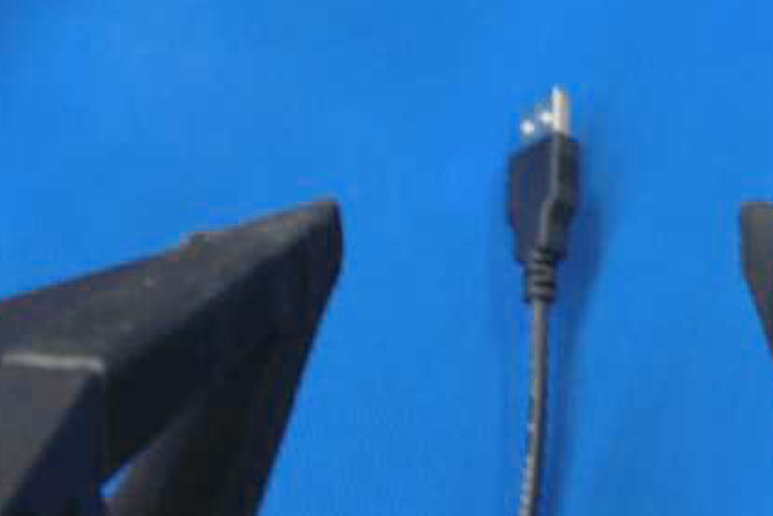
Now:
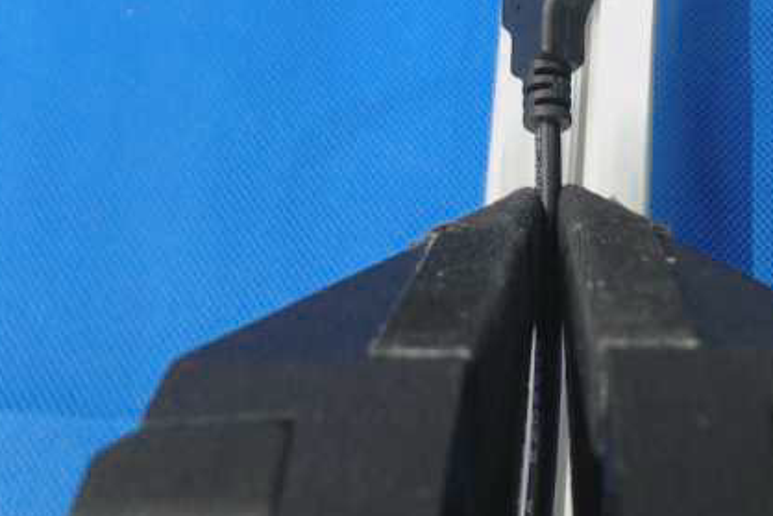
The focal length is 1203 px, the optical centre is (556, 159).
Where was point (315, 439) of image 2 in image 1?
on the gripper
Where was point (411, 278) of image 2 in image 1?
on the gripper
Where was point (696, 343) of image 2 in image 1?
on the gripper
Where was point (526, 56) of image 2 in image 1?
moved
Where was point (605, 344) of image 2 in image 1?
on the gripper
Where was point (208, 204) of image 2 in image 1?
out of view
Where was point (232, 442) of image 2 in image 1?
on the gripper
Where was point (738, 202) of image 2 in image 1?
out of view
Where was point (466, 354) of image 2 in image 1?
on the gripper
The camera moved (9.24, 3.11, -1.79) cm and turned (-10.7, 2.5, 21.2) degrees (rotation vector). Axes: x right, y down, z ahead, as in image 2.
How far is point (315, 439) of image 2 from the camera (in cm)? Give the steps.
In image 1: it moves with the camera, so can't triangulate
Depth ≈ 8.0 cm
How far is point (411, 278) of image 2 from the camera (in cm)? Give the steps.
In image 1: it moves with the camera, so can't triangulate
Depth ≈ 11.2 cm
